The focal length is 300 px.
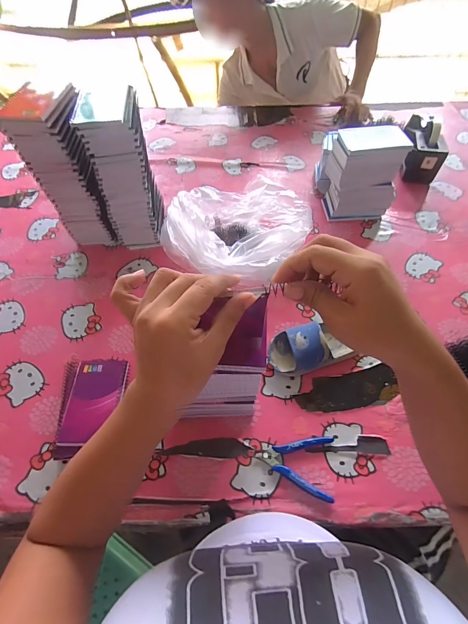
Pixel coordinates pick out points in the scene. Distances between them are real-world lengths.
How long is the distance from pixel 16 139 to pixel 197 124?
650mm

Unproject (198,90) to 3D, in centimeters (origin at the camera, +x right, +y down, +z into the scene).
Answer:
(-17.9, -111.3, 153.1)

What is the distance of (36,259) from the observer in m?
0.707

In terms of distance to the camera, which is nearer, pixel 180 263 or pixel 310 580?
pixel 310 580

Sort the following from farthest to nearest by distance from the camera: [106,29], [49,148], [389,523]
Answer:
[106,29] > [49,148] > [389,523]

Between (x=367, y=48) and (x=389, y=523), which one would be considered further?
(x=367, y=48)

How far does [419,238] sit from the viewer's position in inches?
28.59

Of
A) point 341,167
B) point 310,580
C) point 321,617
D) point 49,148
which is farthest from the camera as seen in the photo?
point 341,167

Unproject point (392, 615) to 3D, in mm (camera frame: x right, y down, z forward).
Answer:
(92, 177, 177)

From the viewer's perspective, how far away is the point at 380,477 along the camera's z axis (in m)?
0.457

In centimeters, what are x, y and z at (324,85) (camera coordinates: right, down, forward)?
(33.2, -83.7, 112.3)

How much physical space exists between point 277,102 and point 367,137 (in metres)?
0.638

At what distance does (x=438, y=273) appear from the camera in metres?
0.672

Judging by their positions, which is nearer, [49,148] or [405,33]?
[49,148]

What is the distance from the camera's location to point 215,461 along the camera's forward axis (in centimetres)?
47.1

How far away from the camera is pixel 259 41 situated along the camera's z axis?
40.81 inches

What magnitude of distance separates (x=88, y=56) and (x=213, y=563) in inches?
77.17

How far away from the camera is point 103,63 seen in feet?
4.757

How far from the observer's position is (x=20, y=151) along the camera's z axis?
1.747 feet

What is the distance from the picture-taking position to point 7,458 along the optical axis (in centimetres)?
47.6

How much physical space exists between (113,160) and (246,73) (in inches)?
33.97

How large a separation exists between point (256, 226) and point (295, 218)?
9.8 cm

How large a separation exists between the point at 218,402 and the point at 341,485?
0.729ft
